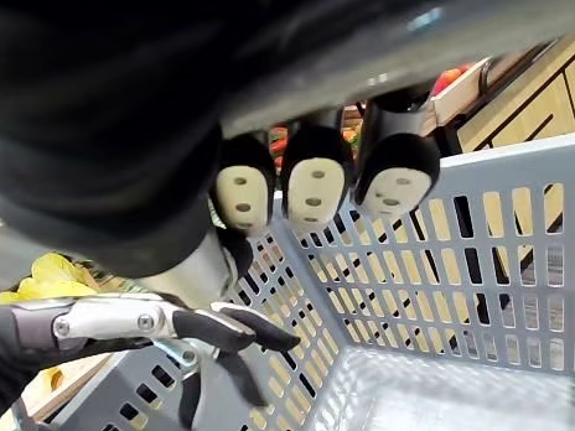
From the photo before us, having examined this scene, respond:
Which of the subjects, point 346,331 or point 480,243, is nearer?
point 480,243

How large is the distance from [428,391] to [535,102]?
107.6cm

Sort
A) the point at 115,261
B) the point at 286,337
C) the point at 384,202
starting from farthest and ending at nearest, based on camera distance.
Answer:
the point at 286,337 → the point at 384,202 → the point at 115,261

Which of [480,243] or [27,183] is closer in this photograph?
[27,183]

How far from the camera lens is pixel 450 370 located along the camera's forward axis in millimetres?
356

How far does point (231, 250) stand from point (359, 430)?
1.044ft

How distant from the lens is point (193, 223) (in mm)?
76

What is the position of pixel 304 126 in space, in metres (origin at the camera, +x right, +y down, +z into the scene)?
(0.004, -0.021, 0.090)

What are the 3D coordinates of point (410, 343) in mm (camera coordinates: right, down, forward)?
(120, 126, 373)

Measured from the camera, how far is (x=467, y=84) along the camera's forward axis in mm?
963

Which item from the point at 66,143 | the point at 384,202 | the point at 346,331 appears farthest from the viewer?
the point at 346,331

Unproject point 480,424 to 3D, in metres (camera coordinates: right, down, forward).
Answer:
(0.158, 0.172, 0.312)

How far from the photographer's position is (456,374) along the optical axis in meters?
0.352

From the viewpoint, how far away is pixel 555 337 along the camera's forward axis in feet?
0.979

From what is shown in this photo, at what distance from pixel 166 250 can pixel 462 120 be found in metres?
1.018

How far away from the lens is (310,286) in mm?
374

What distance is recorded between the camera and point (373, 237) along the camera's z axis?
32.2cm

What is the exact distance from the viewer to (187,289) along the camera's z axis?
9.2 cm

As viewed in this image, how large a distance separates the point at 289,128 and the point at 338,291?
11.99 inches

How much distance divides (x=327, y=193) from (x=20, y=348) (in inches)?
8.53

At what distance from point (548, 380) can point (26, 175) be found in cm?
39.2

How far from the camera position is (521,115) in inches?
43.32

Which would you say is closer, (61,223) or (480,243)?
(61,223)
